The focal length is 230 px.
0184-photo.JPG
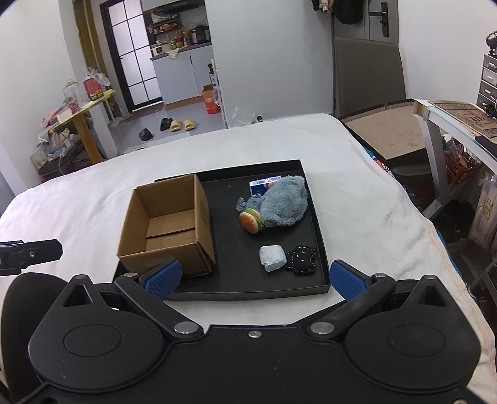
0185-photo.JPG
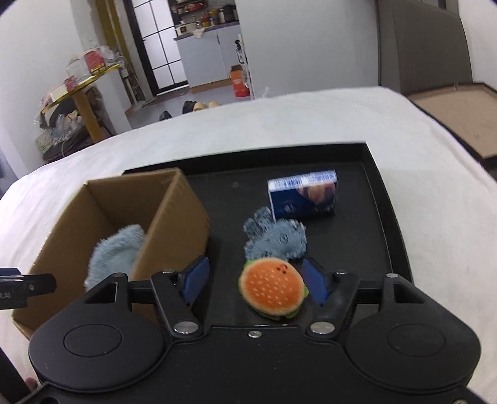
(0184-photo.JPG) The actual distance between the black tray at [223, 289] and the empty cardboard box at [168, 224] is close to 194mm.
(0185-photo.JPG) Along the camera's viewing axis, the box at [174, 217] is 167mm out.
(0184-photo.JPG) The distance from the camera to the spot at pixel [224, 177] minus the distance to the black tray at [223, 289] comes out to 204mm.
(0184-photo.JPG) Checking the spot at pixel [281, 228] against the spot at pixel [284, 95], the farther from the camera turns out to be the spot at pixel [284, 95].
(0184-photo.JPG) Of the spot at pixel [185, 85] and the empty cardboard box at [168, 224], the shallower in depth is the empty cardboard box at [168, 224].
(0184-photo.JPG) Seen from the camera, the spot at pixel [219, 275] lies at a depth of 372mm.
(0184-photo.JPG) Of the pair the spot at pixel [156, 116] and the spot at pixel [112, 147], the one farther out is the spot at pixel [156, 116].
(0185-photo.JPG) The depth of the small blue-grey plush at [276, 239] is 206mm.
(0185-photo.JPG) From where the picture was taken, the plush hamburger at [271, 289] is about 164mm away.
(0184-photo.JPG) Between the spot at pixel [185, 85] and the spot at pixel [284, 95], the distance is 1371mm.
